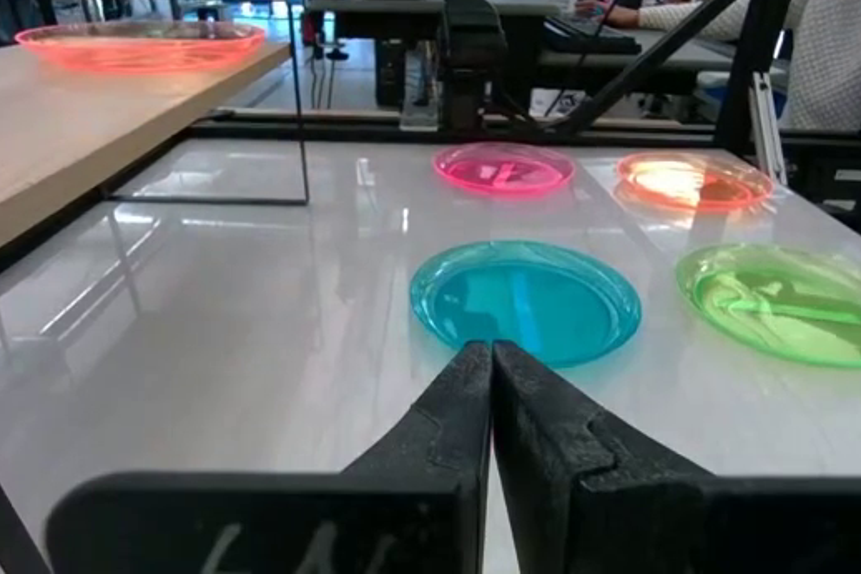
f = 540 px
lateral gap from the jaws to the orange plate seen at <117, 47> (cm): left by 22
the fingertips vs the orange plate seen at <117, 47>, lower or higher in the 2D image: lower
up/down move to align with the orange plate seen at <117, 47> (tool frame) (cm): up by 8
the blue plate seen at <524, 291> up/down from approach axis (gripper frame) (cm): down by 9
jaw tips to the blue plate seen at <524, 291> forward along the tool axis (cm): 28
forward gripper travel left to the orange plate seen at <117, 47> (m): 0.28
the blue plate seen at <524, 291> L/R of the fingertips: right
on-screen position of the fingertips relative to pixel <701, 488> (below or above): above
